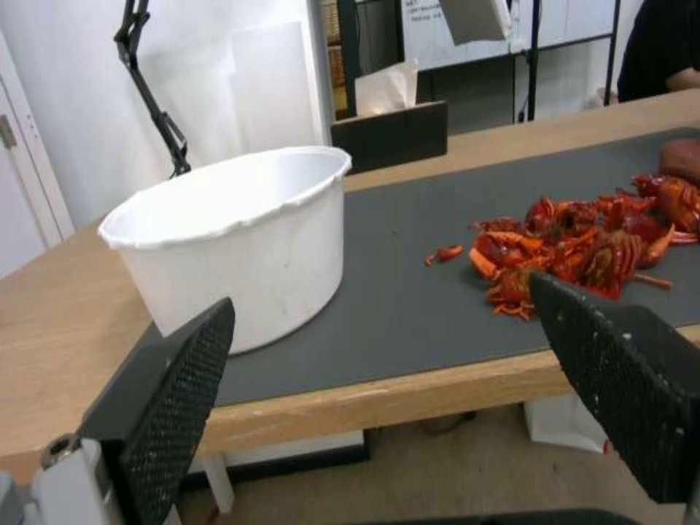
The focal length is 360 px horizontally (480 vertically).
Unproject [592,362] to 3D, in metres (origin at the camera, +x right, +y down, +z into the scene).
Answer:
(0.057, 0.017, 0.084)

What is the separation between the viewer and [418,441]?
1161 millimetres

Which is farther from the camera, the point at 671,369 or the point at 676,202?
the point at 676,202

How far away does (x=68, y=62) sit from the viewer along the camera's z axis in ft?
2.481

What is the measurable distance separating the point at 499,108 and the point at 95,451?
2.940m

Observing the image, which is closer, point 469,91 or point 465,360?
point 465,360

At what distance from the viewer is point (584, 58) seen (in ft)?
8.204

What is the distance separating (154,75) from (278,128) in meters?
0.285

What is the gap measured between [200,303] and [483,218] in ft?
1.040

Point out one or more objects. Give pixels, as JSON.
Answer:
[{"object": "white container", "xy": [240, 232]}]

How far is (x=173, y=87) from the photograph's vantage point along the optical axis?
0.791 m

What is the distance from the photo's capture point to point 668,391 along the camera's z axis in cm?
6.5

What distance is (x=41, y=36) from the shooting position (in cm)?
73.7

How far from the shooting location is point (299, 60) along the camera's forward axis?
0.766m

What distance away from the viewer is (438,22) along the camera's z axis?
2.253 meters

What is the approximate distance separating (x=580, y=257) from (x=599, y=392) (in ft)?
0.830

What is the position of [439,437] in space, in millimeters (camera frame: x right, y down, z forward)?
(289, 417, 1169)
